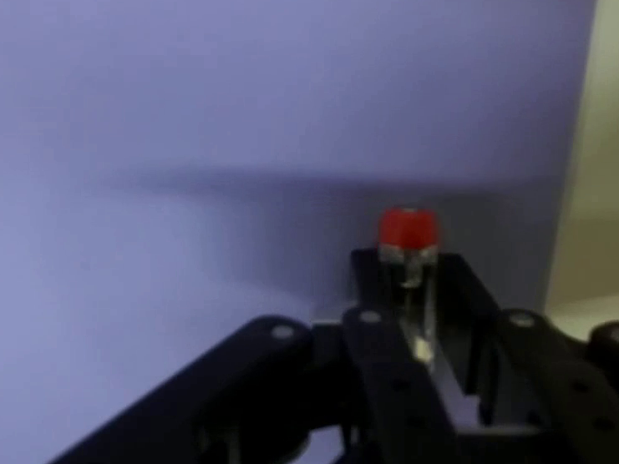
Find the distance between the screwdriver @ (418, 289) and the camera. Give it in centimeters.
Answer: 16.2 cm
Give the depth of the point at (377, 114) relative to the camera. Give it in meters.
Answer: 0.167 m
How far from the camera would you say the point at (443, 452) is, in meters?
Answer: 0.082 m
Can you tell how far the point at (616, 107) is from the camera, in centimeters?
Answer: 16.8 cm
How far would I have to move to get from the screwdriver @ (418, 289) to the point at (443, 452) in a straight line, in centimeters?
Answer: 8.2 cm
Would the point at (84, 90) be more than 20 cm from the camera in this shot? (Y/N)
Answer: N
